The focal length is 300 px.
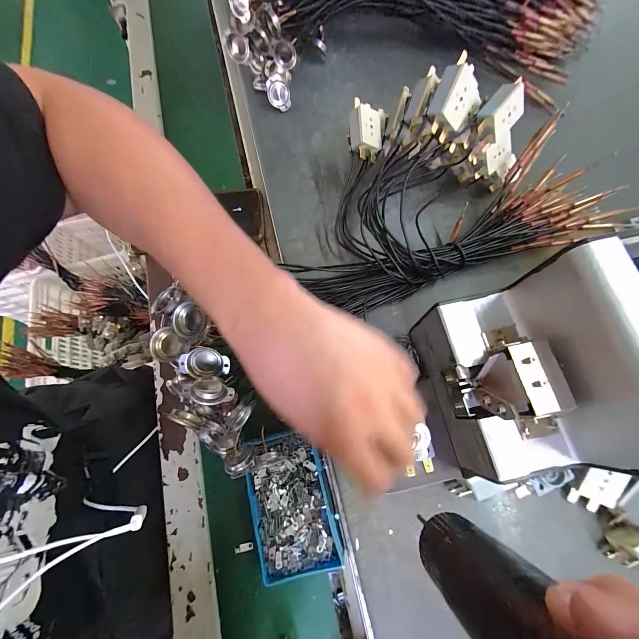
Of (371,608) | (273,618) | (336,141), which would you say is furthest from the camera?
(336,141)

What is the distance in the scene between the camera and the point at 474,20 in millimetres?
398

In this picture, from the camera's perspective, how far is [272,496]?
277 mm

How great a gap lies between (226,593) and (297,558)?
0.249 ft

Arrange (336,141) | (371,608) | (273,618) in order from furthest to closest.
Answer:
(336,141), (273,618), (371,608)

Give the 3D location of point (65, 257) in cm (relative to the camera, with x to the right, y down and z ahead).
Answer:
(-80.3, -19.6, 93.7)

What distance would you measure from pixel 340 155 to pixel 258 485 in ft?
1.23

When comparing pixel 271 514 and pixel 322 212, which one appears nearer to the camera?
pixel 271 514

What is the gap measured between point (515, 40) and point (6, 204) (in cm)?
58.3

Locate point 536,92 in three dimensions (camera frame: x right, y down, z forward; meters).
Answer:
(0.279, -0.291, 0.381)

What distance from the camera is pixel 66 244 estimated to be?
0.92m

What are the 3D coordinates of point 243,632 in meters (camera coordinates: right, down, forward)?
(-0.067, 0.272, 0.258)

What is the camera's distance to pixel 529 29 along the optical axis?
0.38 meters

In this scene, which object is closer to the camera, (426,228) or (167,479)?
(167,479)

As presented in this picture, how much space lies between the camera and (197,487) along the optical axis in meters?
0.29

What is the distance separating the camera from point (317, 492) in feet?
0.91

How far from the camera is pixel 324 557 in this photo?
0.26 m

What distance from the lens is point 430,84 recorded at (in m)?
0.25

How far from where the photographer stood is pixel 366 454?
0.17m

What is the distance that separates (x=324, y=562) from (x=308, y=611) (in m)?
0.05

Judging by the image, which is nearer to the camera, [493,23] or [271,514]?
[271,514]

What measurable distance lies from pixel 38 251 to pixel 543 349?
1.11 metres

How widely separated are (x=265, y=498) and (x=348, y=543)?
0.08 meters
